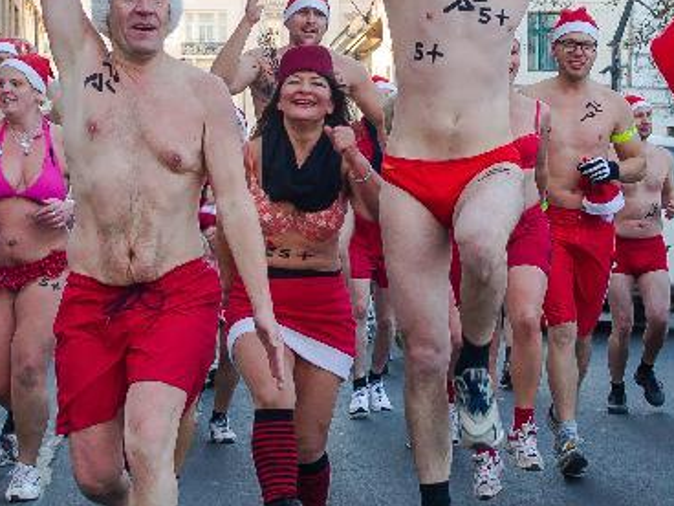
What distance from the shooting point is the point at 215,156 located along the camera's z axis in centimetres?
598

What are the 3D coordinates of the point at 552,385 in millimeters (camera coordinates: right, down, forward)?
(1057, 651, 9722)

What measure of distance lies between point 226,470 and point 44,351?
4.27 ft

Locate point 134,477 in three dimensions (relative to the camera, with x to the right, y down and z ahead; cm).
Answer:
(-58, 64, 568)

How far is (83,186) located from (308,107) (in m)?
1.55

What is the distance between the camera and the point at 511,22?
21.9ft

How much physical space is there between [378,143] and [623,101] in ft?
5.86

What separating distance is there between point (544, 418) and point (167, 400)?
262 inches

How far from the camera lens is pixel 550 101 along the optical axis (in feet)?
35.3

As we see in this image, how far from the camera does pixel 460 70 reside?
21.4ft

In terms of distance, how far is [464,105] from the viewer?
652 cm

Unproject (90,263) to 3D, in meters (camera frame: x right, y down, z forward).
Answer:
(-0.74, 0.03, 5.98)

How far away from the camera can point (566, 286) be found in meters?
10.1

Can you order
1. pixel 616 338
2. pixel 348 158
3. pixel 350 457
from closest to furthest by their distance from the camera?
pixel 348 158 < pixel 350 457 < pixel 616 338

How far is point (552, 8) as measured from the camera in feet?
197

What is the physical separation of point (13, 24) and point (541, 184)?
214 ft

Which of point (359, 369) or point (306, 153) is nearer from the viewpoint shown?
point (306, 153)

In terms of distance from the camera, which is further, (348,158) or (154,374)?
(348,158)

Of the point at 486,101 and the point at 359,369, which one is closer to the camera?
the point at 486,101

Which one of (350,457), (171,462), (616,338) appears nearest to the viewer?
(171,462)

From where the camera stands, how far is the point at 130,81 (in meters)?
6.02

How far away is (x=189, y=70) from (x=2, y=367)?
10.2ft

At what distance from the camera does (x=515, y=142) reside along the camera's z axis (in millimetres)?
6846
